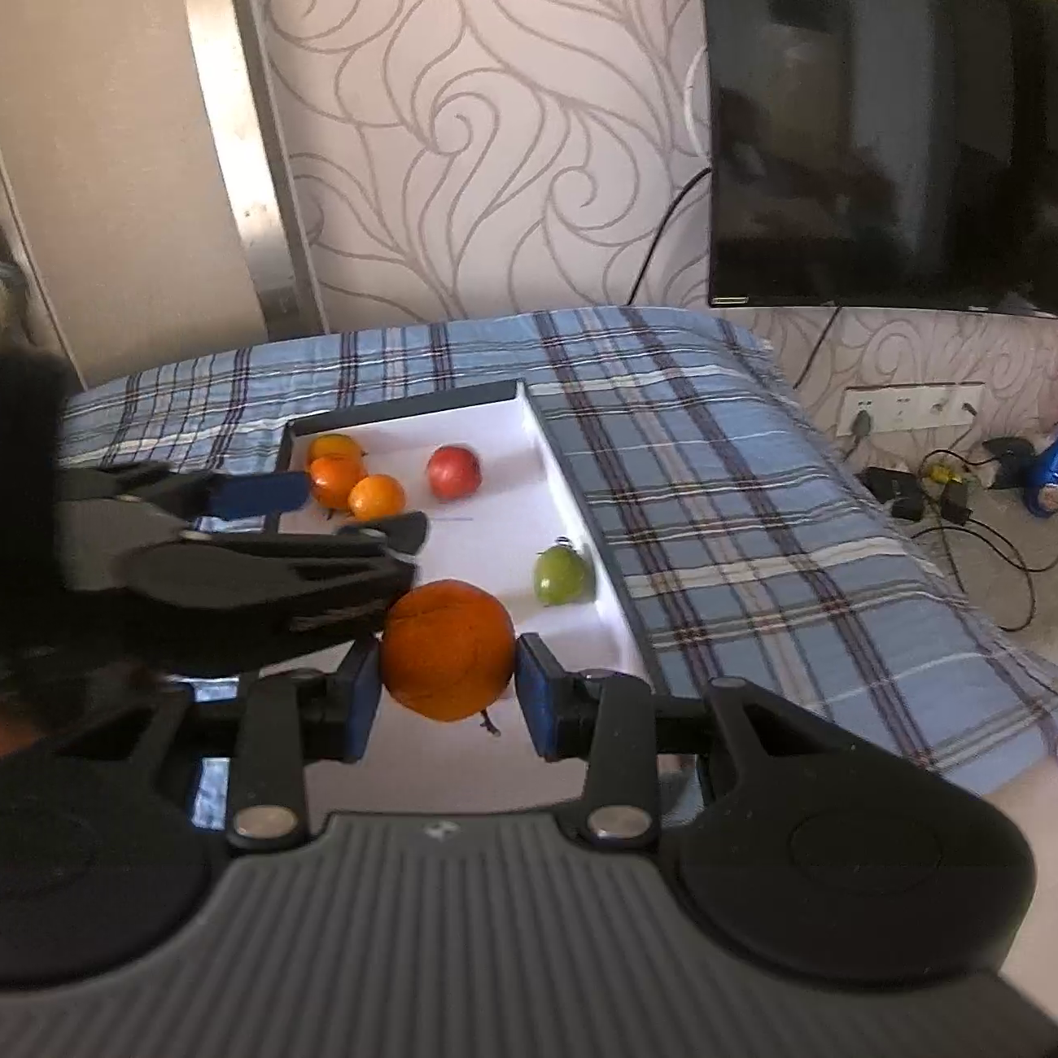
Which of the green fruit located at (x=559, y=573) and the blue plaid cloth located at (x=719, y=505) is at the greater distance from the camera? Comparing the green fruit located at (x=559, y=573) with the blue plaid cloth located at (x=719, y=505), the object at greater depth is the blue plaid cloth.
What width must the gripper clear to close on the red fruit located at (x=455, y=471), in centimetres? A grasp on the red fruit located at (x=455, y=471) requires a jaw opening of about 3.4 cm.
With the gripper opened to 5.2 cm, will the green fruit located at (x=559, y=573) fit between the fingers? Yes.
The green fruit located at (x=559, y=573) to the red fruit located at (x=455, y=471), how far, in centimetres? The estimated distance from the red fruit located at (x=455, y=471) to the green fruit located at (x=559, y=573) is 10.7 cm.
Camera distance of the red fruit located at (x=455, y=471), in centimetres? In this image, the depth of the red fruit located at (x=455, y=471) is roughly 37.2 cm.
